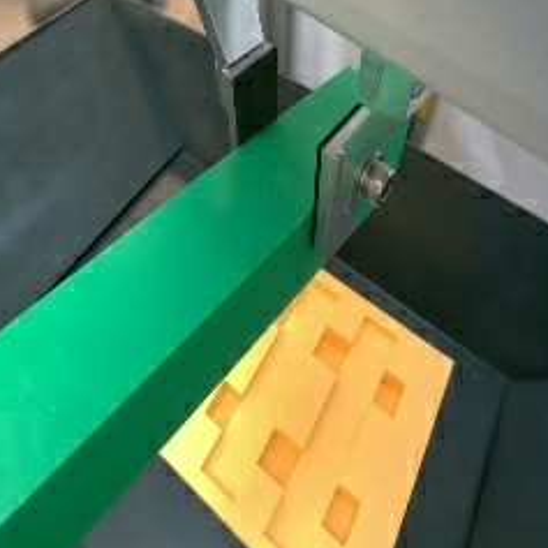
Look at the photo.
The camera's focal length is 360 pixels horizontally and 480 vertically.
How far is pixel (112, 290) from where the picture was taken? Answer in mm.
101 mm.
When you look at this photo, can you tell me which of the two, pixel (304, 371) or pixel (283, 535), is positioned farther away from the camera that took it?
Pixel (304, 371).
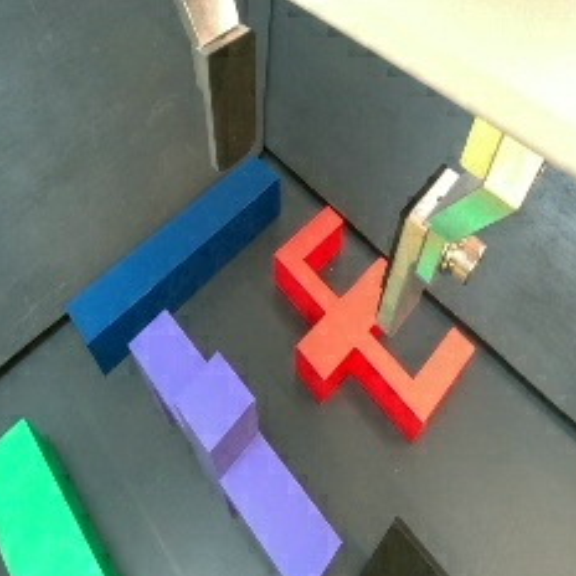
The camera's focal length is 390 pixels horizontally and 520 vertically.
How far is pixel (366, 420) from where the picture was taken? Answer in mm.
297 mm.
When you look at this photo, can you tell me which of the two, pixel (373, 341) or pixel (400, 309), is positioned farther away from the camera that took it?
Pixel (373, 341).
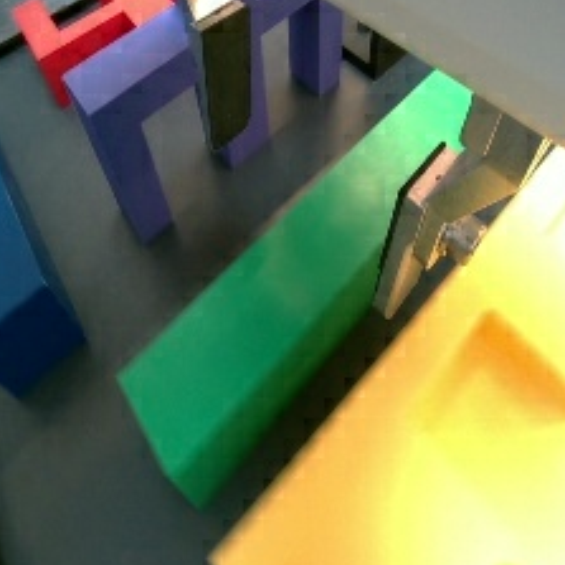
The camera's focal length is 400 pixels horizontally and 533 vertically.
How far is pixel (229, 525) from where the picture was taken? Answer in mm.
154 mm.
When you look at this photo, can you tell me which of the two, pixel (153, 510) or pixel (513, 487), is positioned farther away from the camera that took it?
Pixel (153, 510).
